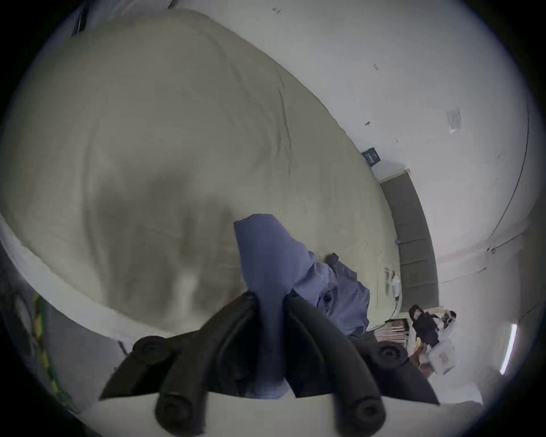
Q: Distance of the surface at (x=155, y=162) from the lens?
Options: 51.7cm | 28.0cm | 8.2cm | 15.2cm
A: 15.2cm
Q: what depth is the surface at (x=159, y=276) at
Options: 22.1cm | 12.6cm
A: 12.6cm
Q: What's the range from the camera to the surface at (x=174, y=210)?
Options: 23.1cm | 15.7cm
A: 15.7cm
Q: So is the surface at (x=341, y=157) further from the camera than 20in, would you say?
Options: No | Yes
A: Yes
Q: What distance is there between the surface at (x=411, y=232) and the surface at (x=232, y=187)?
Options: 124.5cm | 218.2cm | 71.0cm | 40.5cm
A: 124.5cm
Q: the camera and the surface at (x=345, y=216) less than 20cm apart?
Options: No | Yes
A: No
